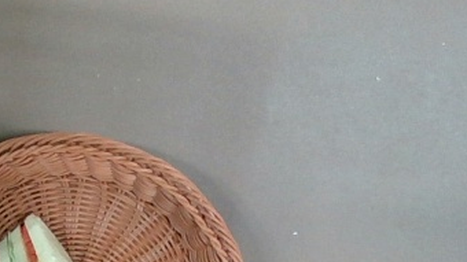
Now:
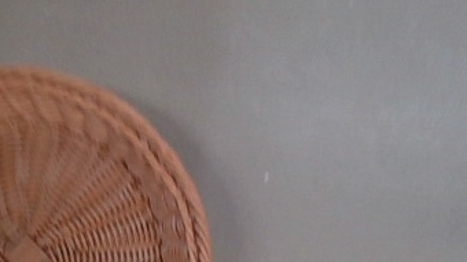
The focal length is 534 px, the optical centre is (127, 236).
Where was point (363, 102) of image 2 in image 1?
[384, 168]
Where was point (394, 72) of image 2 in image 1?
[413, 142]
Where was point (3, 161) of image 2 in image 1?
[52, 213]
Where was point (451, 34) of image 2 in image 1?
[463, 112]
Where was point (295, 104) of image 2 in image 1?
[324, 169]
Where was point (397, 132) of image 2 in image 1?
[413, 195]
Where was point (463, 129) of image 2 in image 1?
out of view
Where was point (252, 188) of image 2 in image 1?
[281, 242]
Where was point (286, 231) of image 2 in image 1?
out of view
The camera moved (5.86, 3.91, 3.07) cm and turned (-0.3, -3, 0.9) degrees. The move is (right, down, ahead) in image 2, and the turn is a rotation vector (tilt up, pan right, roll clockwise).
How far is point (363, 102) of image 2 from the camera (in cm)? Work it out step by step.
Same point in image 1: (384, 168)
Lens distortion: small
Corrected for the turn = (384, 168) rotated by (0.3, 3, -0.9) degrees = (418, 159)
Shift in y = 159 - 102 = 57 px
Pixels from centre = 159 - 236 = -77 px
Depth = (focal length * move down - pixels from centre * move ahead) / shift = (534 * 3.91 - (-77) * 3.07) / 57 = (2087.94 - (-236.39)) / 57 = 2324.33 / 57 = 40.8 cm
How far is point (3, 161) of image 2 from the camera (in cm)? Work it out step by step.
Same point in image 1: (52, 213)
Lens distortion: small
Corrected for the turn = (52, 213) rotated by (0.3, 3, -0.9) degrees = (80, 211)
Shift in x = 80 - 3 = 77 px
Pixels from centre = 80 - 127 = -47 px
Depth = (focal length * move right - pixels from centre * move ahead) / shift = (534 * 5.86 - (-47) * 3.07) / 77 = (3129.24 - (-144.29)) / 77 = 3273.53 / 77 = 42.5 cm
